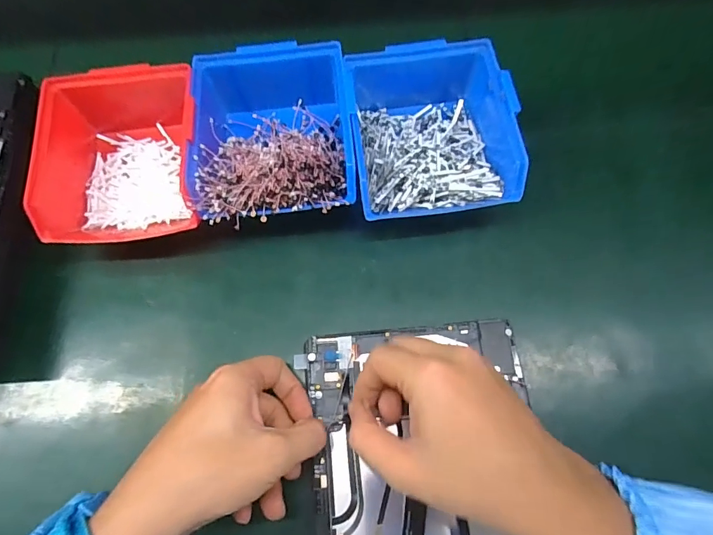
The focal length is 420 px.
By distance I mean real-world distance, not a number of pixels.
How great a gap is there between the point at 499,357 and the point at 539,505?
0.11m

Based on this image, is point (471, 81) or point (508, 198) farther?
point (471, 81)

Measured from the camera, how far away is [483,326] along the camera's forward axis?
0.31 metres

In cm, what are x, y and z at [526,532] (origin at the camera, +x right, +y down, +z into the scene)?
(8.2, 12.8, 20.6)

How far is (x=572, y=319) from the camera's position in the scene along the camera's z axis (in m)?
0.33

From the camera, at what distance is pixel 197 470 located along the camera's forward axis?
210 mm

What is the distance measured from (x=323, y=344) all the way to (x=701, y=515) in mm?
228

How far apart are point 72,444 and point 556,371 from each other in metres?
0.35

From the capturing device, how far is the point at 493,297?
0.33 meters

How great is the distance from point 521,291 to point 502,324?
0.04 metres

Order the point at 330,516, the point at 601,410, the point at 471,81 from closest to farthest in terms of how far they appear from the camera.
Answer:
1. the point at 330,516
2. the point at 601,410
3. the point at 471,81

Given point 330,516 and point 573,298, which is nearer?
point 330,516

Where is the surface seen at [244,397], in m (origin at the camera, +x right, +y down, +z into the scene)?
(-0.066, 0.076, 0.250)

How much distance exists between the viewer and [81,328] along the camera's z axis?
1.060ft

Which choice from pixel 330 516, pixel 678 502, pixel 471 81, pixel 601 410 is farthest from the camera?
pixel 471 81

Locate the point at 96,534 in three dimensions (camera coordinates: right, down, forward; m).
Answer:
(-0.118, 0.120, 0.191)

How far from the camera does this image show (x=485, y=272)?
1.113 feet

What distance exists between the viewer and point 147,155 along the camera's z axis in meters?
0.37

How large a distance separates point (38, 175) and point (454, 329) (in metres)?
0.33

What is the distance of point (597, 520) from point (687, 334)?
181 millimetres

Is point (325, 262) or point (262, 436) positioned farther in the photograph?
point (325, 262)

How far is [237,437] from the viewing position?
0.735 feet

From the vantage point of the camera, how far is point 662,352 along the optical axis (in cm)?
30.9
